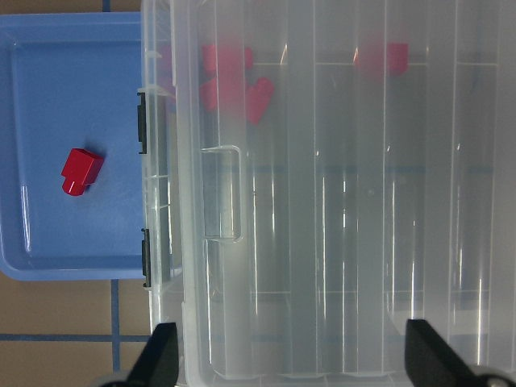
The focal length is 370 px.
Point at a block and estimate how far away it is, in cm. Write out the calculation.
Location: (81, 171)
Edges: (68, 194), (90, 151)
Size in pixels = sqrt((90 - 68)**2 + (194 - 151)**2) = 48 px
Real size ~ 6.0 cm
Distance from the camera = focal length * real size / size in pixels = 370 * 6.0 / 48 = 46.2 cm
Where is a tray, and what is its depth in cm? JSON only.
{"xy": [65, 234], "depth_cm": 49.6}
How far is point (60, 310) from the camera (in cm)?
50.8
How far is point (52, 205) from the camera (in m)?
0.492
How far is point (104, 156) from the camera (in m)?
0.487
